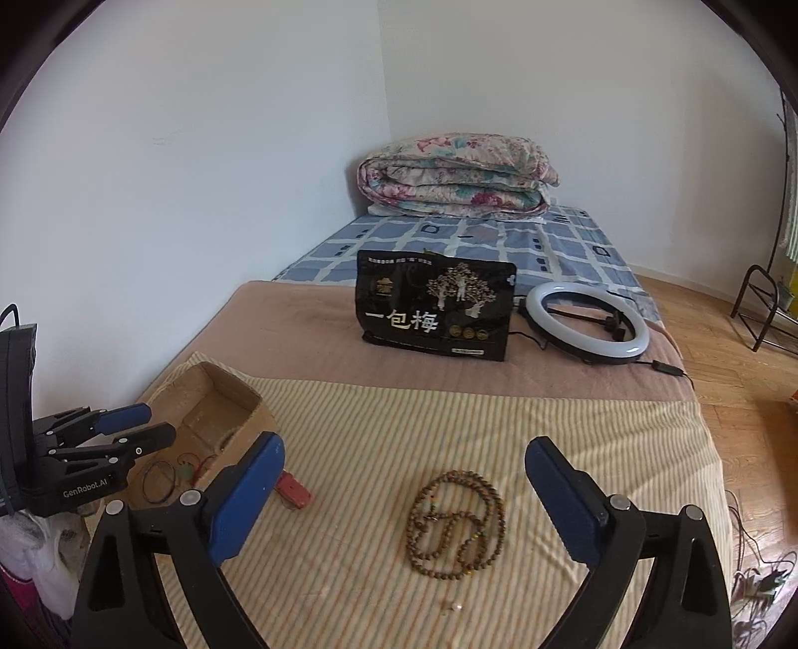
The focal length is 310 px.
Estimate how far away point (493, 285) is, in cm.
40.4
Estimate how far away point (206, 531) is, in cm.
5.6
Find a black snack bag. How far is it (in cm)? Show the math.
Location: (428, 303)
Opposite edges: (356, 294), (510, 313)
Apparent size = √((510 − 356)² + (313 − 294)²) = 155 px
Real size ≈ 23.1 cm
Distance = focal length × real size / apparent size = 310 × 23.1 / 155 = 46.2 cm
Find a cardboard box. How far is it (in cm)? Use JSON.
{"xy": [217, 415], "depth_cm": 38.6}
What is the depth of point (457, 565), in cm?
23.3
